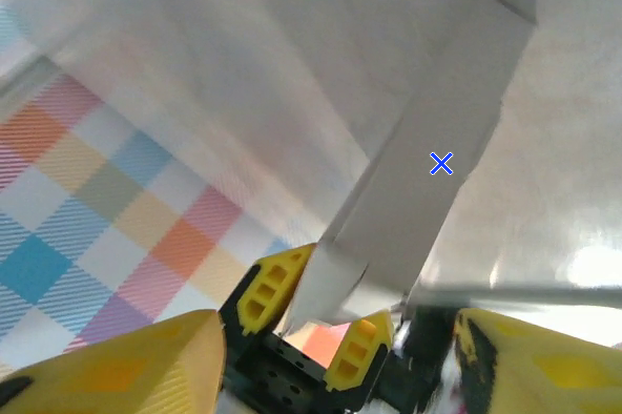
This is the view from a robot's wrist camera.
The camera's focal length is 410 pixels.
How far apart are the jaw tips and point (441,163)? 7.4 centimetres
